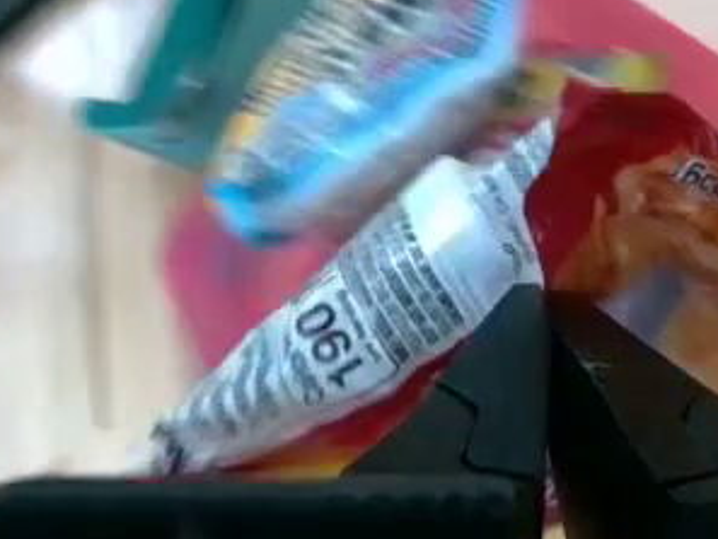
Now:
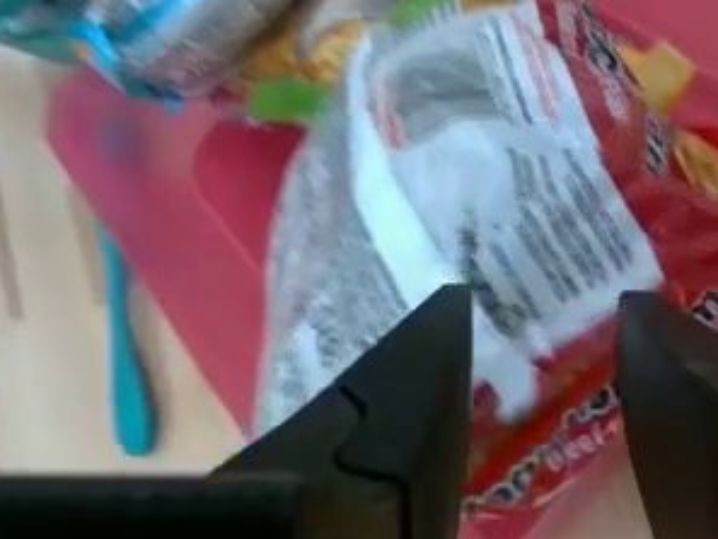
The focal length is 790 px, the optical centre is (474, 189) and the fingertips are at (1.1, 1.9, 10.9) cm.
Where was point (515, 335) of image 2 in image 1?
out of view
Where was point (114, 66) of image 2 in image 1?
[246, 230]
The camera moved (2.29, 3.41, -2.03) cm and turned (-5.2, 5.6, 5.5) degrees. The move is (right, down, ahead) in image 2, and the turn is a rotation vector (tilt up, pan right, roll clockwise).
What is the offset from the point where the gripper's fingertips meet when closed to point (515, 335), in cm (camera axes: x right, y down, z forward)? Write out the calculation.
Match in image 1: out of view, so can't triangulate
Depth by eye ≈ 13.1 cm
Right of the camera = (x - centre x) * depth / focal length = (515 - 474) * 13.1 / 790 = 0.7 cm
Down from the camera = (y - centre y) * depth / focal length = (335 - 189) * 13.1 / 790 = 2.4 cm
From the fingertips = (right, down, depth) - fingertips = (0.7, 2.4, 13.1) - (1.1, 1.9, 10.9) = (-0.4, 0.5, 2.2) cm
Would closing now pinch that exact spot? no
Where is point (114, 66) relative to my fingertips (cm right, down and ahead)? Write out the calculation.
Match in image 1: (246, 230)
Lens distortion: small
Without the rotation = (246, 230) rotated by (5.2, -5.6, -5.5) degrees = (162, 185)
Parallax in y = 185 - 66 = 119 px
Pixels from centre = 185 - 189 = -4 px
Depth = (focal length * move down - pixels from centre * move ahead) / parallax = (790 * 3.41 - (-4) * (-2.03)) / 119 = (2693.9 - 8.12) / 119 = 2685.78 / 119 = 22.6 cm
Right of the camera = (x - centre x) * depth / focal length = (114 - 474) * 22.6 / 790 = -10.3 cm
Down from the camera = (y - centre y) * depth / focal length = (66 - 189) * 22.6 / 790 = -3.5 cm
From the fingertips = (right, down, depth) - fingertips = (-10.3, -3.5, 22.6) - (1.1, 1.9, 10.9) = (-11.4, -5.4, 11.7) cm
Would closing now pinch that exact spot? no
